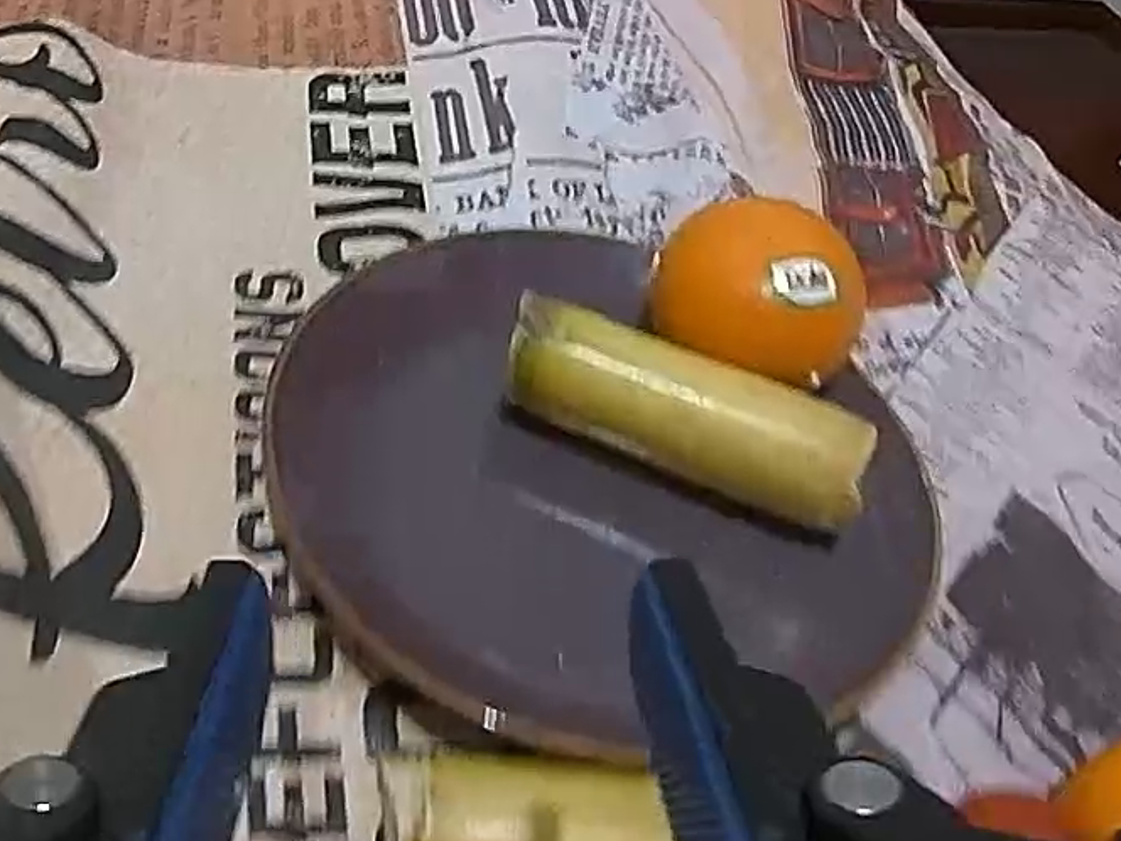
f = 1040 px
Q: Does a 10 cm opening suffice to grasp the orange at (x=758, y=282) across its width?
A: yes
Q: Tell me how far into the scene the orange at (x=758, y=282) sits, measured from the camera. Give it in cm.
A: The orange at (x=758, y=282) has a depth from the camera of 29.2 cm.
